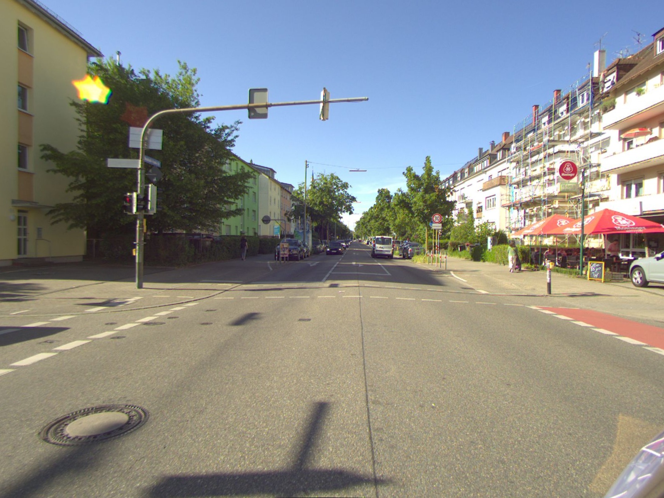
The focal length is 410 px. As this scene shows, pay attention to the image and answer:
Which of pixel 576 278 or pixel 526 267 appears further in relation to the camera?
pixel 526 267

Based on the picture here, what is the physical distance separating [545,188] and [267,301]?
2852cm

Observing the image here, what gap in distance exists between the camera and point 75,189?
63.8 ft

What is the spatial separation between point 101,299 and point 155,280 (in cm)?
445

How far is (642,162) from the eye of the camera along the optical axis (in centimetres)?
2364

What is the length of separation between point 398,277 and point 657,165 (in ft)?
58.8

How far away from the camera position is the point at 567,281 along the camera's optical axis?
15.9 meters

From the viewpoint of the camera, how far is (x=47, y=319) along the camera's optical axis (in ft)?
26.0

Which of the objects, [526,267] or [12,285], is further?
[526,267]

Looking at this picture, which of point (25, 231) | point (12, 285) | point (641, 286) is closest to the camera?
point (12, 285)

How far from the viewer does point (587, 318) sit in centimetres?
853

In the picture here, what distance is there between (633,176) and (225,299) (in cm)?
2694

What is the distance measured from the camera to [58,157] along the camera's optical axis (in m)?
19.1

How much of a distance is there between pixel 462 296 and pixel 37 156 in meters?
21.0

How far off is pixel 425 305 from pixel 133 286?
899 cm

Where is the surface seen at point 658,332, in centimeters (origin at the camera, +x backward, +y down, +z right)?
(-734, 140, 572)

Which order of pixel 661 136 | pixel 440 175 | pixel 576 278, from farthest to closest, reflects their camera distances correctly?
pixel 440 175 → pixel 661 136 → pixel 576 278

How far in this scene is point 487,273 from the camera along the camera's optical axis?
19.9 metres

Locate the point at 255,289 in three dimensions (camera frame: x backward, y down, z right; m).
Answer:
(-12.76, 1.22, -2.37)

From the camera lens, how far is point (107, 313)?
28.5ft

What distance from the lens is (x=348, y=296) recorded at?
10793mm

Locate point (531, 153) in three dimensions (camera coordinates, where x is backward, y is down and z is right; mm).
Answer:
(-35420, -7840, 17075)

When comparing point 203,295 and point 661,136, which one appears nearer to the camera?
point 203,295
